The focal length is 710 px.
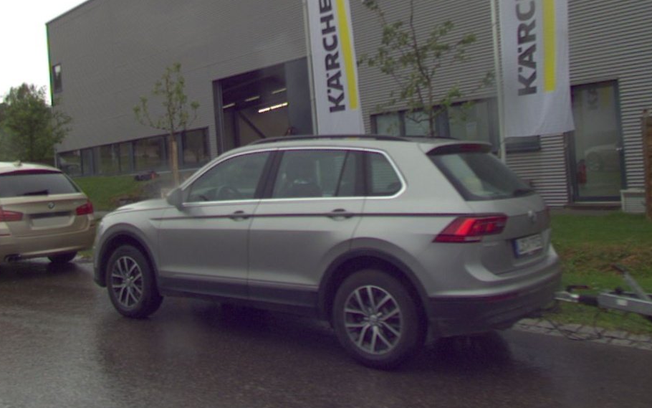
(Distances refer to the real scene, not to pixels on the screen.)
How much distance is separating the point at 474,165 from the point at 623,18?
12.0m

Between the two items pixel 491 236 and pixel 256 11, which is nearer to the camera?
pixel 491 236

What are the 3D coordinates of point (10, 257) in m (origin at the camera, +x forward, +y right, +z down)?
(8.57, -3.93, 0.66)

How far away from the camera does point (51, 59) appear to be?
35.5 metres

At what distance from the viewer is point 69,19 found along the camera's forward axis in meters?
33.7

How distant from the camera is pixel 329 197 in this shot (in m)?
5.42

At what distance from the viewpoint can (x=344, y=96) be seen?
13931 millimetres

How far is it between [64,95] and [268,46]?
16.3 metres

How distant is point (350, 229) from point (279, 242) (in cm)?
66

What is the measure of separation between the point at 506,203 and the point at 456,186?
344mm

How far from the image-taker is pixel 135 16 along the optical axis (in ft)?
94.6

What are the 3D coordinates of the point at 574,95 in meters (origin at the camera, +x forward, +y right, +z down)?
(11.30, 3.73, -1.61)

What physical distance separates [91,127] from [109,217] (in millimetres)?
27746

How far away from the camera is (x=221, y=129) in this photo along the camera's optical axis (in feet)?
84.0

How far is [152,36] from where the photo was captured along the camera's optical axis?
28.2m

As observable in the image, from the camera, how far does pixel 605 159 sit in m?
17.2

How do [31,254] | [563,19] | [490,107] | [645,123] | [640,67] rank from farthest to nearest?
[490,107] → [640,67] → [645,123] → [563,19] → [31,254]

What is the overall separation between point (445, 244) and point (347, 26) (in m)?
9.36

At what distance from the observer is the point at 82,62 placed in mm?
32887

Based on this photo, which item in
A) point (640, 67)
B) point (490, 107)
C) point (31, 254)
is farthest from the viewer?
point (490, 107)

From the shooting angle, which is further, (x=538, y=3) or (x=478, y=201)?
(x=538, y=3)

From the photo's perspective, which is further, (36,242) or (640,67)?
(640,67)

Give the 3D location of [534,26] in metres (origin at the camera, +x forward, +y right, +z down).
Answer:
(11.55, 3.24, -2.73)
